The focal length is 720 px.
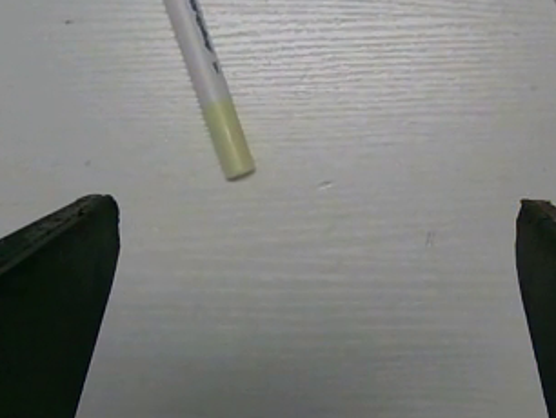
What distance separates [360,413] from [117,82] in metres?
0.17

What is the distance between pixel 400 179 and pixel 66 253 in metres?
0.19

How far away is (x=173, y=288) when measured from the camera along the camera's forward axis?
0.967 ft

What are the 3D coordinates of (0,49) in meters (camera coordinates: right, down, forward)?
(-0.111, -0.064, 0.292)

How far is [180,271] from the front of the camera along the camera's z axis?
29.5cm

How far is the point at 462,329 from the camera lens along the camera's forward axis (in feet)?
0.97

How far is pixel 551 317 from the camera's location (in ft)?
0.40

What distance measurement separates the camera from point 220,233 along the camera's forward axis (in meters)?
0.29

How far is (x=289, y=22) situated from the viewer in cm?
29.2

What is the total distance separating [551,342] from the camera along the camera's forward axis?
122 millimetres

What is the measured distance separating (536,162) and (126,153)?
0.17 metres

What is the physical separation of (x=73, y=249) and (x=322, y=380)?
0.603 feet

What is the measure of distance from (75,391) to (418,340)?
0.19m

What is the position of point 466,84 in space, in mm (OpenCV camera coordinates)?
(80, -52, 293)

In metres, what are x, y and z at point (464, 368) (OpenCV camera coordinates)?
(0.077, 0.065, 0.296)

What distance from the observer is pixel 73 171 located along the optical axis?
293 millimetres

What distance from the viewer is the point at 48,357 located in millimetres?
123

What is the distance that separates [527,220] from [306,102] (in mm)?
167
